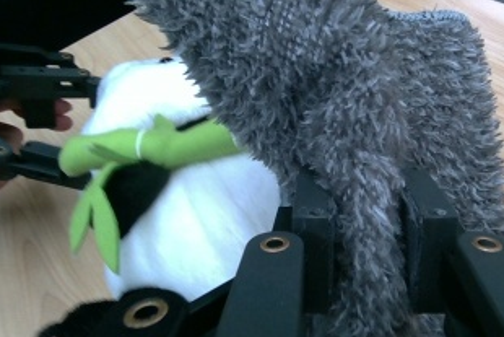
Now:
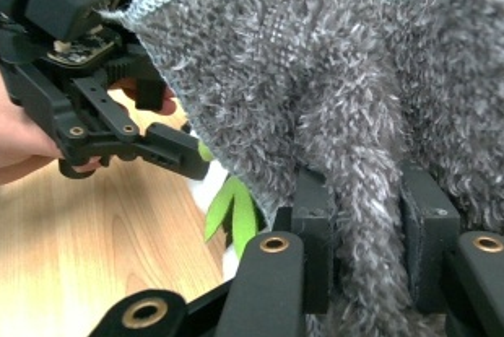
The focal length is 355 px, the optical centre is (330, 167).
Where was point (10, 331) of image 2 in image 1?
out of view
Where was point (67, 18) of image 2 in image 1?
out of view
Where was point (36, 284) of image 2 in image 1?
out of view
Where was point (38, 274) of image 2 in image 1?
out of view
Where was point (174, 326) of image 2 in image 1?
on the gripper
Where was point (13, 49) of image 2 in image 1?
out of view
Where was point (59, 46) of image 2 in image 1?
out of view
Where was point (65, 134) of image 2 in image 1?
out of view
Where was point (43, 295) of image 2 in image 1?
out of view
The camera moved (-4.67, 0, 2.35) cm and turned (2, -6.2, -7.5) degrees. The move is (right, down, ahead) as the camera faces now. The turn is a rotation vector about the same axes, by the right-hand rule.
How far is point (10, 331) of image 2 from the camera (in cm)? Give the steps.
Same point in image 1: out of view, so can't triangulate
Depth by eye ~ 23.4 cm
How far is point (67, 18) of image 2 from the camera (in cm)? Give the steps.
Same point in image 1: out of view, so can't triangulate
Depth by eye ~ 17.6 cm
